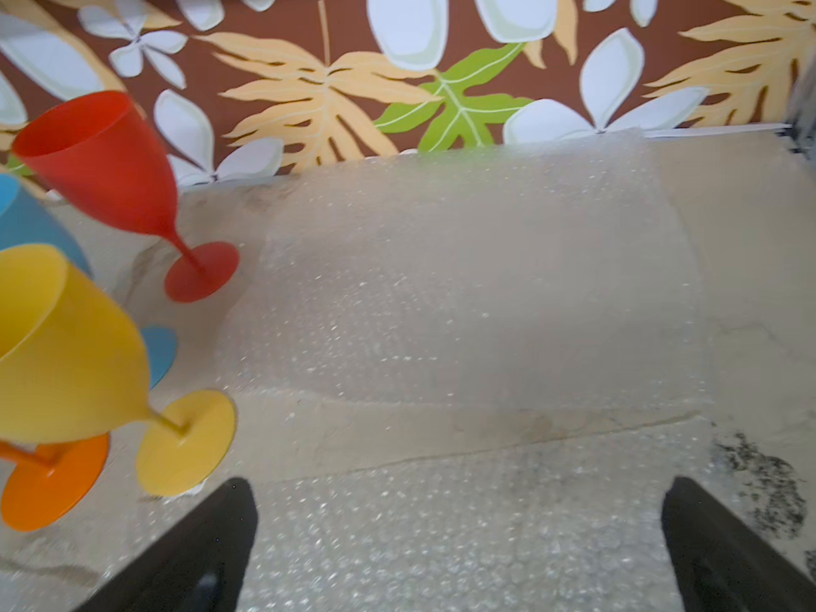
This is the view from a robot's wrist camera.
[INFO] fingertips to the bubble wrap located at column 477, row 279 along approach axis: 27.6 cm.
[INFO] the yellow goblet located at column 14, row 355 approach-axis distance ahead of gripper: 8.4 cm.
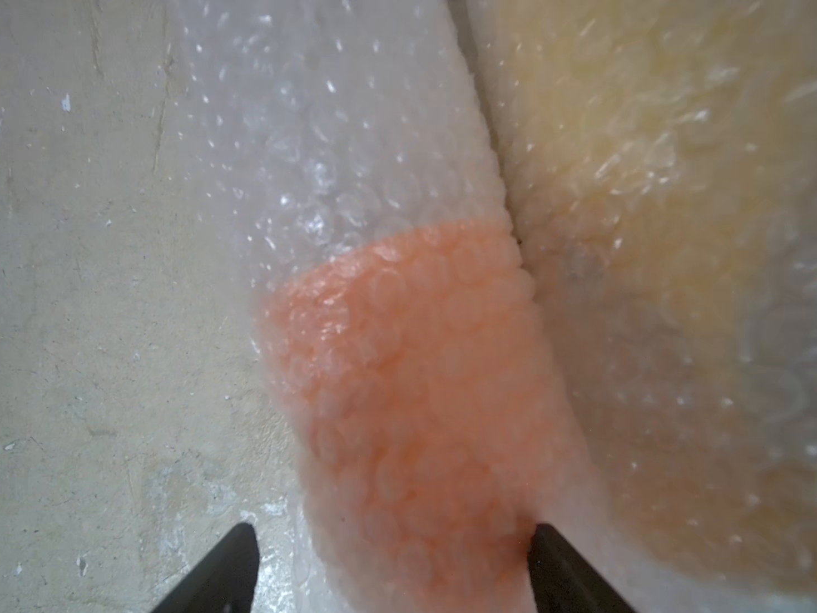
[INFO] fingertips to the bubble wrap located at column 713, row 135 along approach axis: 1.7 cm.
